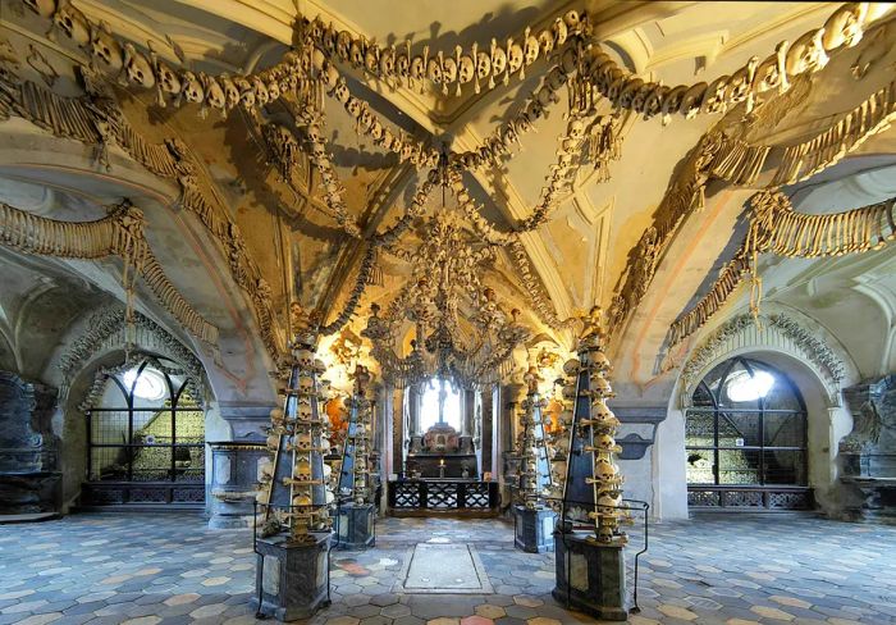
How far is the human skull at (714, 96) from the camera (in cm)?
312.5
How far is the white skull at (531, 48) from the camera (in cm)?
363.3
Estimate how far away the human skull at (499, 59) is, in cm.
359.4
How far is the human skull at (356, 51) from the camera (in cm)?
365.8
